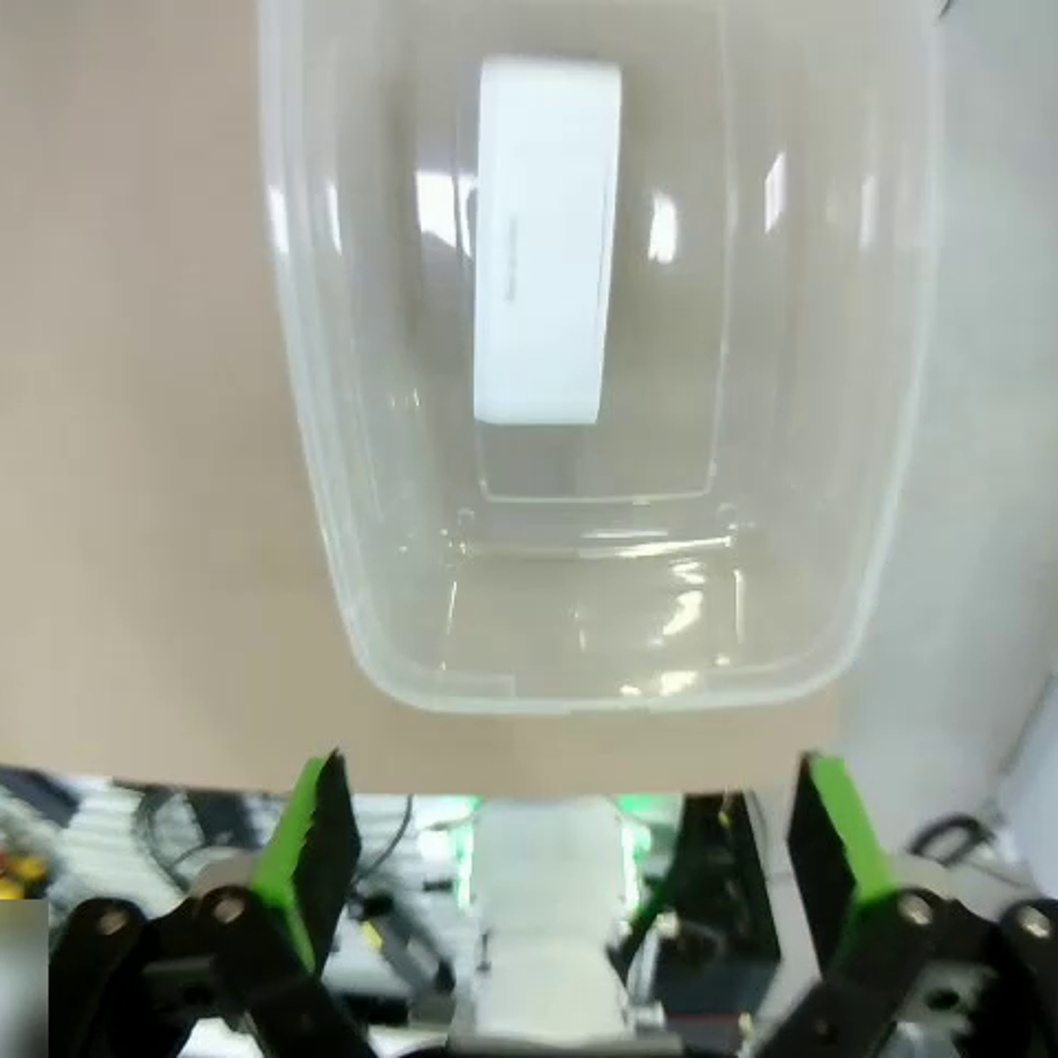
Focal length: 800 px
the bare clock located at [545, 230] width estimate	4.7cm
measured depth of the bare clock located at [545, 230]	26.1cm
